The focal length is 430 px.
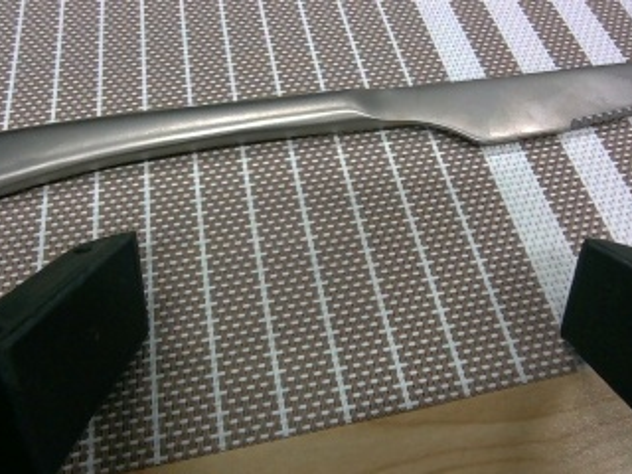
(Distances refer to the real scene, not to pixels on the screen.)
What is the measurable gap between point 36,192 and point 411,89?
0.335 ft

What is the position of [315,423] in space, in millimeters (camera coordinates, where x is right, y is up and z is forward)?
(0, -38, 86)

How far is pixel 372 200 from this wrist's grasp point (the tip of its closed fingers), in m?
0.017

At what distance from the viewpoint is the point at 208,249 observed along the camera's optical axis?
0.102 meters

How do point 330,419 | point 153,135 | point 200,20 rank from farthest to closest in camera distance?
point 200,20 > point 153,135 > point 330,419

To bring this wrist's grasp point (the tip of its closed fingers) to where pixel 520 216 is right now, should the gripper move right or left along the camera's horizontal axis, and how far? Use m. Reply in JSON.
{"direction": "right", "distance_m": 0.041}

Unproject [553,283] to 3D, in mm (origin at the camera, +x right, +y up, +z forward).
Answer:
(55, -11, 100)

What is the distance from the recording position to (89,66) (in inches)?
4.92

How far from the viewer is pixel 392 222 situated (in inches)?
4.15

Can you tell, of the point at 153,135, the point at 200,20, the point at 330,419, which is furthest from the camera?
the point at 200,20

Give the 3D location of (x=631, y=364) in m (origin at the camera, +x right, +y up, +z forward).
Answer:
(0.052, -0.021, 0.071)

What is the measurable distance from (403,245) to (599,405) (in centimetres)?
5.2

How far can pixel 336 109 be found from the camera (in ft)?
0.371

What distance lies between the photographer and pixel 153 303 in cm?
9.6

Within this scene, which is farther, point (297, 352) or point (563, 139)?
point (563, 139)

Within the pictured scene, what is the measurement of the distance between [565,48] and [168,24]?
0.124m

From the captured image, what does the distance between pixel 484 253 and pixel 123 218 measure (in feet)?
0.290

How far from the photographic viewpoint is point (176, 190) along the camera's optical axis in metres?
0.108

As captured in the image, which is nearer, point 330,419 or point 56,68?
point 330,419

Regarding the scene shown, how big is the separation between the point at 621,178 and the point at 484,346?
61mm

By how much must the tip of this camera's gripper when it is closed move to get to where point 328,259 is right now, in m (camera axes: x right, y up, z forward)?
(-0.007, 0.001, -0.012)

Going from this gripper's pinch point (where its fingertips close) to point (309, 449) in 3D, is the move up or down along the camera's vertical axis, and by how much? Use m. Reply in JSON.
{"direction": "down", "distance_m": 0.035}

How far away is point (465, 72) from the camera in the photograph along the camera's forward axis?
0.127m

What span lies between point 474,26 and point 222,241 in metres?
0.105

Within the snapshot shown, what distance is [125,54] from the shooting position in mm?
127

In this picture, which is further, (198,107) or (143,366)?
(198,107)

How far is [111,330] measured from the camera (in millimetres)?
73
